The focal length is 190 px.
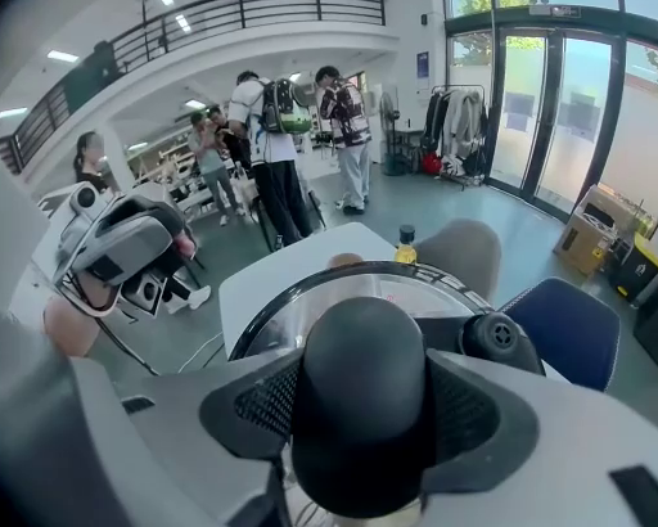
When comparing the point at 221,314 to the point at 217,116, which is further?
the point at 217,116

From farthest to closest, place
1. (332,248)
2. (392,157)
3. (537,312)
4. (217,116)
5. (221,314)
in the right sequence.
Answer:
1. (392,157)
2. (217,116)
3. (332,248)
4. (221,314)
5. (537,312)

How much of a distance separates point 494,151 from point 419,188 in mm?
1634

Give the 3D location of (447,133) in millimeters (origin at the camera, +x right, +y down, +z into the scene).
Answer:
(2050, -2372, 2650)

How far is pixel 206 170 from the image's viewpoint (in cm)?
290.7

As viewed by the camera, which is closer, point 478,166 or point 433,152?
point 478,166

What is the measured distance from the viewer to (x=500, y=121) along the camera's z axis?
2.045 metres

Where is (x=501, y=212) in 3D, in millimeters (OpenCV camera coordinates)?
(2594, -774, 2185)

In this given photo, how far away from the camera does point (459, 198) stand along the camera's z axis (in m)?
2.683

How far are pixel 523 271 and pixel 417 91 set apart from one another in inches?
166.97

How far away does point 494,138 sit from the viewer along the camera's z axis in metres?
2.288

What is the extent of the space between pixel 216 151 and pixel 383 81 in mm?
4385

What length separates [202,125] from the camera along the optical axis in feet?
8.177

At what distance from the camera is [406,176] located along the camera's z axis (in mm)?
3731

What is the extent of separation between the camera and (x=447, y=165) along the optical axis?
312.8 cm

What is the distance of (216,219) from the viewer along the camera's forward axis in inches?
149.67

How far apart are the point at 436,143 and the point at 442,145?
159mm
